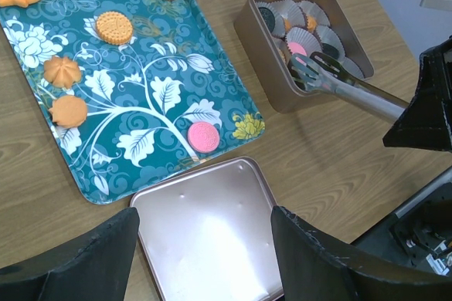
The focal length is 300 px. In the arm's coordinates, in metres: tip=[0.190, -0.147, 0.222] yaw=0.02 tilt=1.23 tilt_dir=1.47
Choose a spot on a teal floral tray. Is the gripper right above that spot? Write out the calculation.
Teal floral tray: at (145, 89)
Going straight down, the gripper lands at: (144, 250)
Error right in the picture ≈ -0.012 m
Error up in the picture ≈ 0.205 m
Picture right, in the arm's axes = (cos(yaw), sin(yaw)) = (cos(0.02), sin(0.02)) = (1.000, 0.020)
Picture up, in the arm's axes = (-sin(yaw), cos(yaw)) = (-0.020, 1.000)
Move = error right * picture right + error up * picture up = -0.012 * (1.000, 0.020) + 0.205 * (-0.020, 1.000) = (-0.016, 0.205) m
Goal = tip + move = (0.190, -0.147) + (-0.016, 0.205) = (0.174, 0.058) m
Length of the move = sqrt((-0.016)^2 + 0.205^2) = 0.206 m
Lined up (within 0.02 m)? 0.206 >= 0.02, so no
